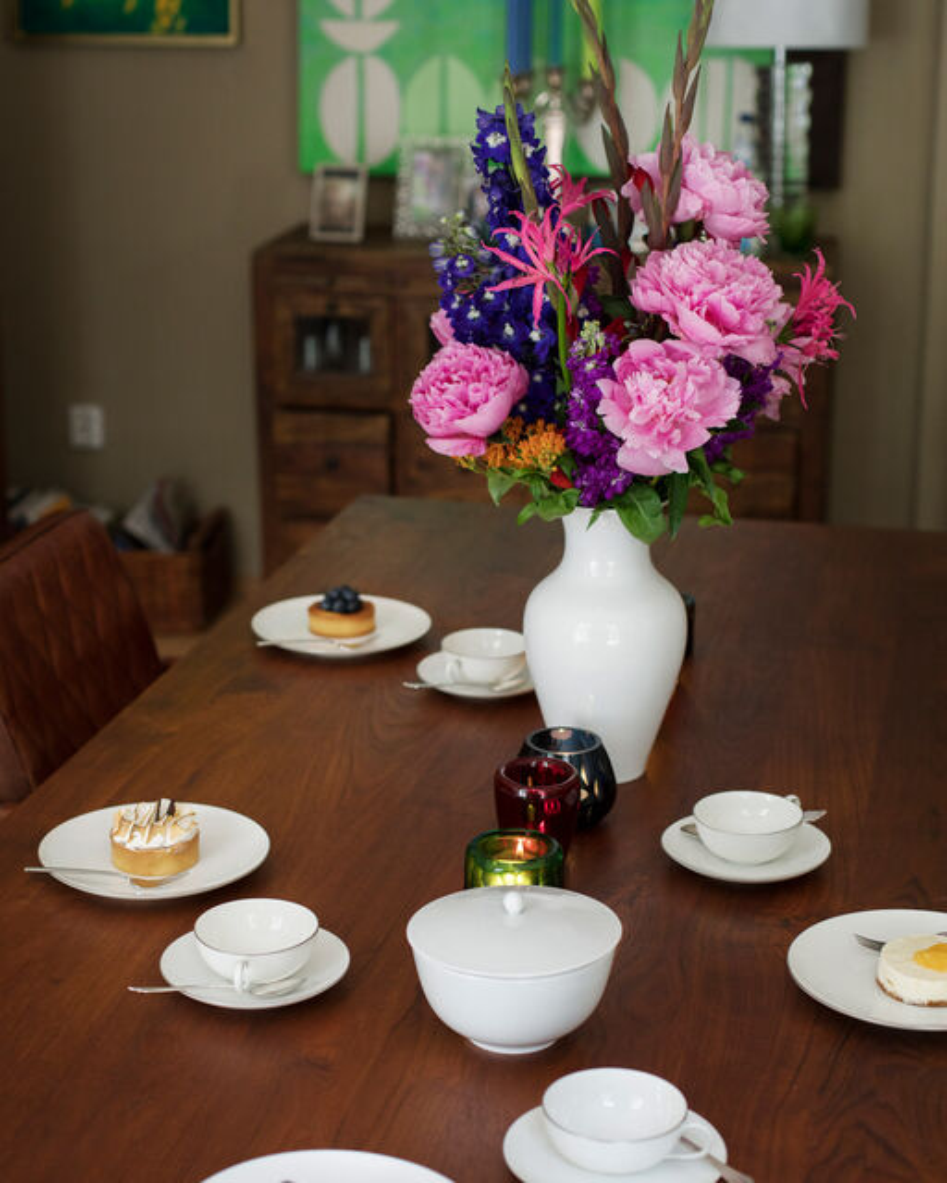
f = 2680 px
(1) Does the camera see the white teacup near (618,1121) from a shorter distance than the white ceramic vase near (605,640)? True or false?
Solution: true
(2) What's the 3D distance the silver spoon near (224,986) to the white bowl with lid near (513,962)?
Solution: approximately 0.26 m
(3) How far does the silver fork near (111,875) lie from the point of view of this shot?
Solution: approximately 2.34 m
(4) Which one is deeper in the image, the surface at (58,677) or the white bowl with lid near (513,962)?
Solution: the surface at (58,677)
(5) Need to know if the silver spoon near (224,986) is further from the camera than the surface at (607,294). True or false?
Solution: false
